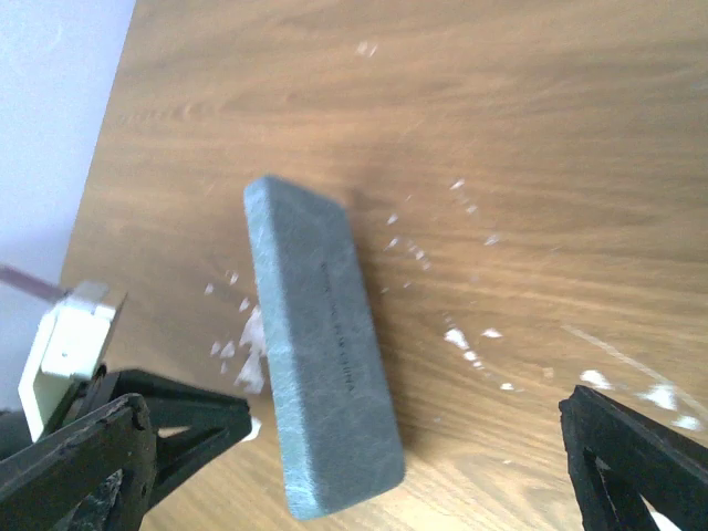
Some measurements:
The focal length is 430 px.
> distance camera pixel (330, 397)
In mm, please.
Maybe 193 mm.
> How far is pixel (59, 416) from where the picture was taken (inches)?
About 8.7 in.
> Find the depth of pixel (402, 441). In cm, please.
Maybe 23.7 cm.
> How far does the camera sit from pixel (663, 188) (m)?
About 0.185 m from the camera.
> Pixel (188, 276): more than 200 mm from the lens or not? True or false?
True.
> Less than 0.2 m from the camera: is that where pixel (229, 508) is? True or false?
False.
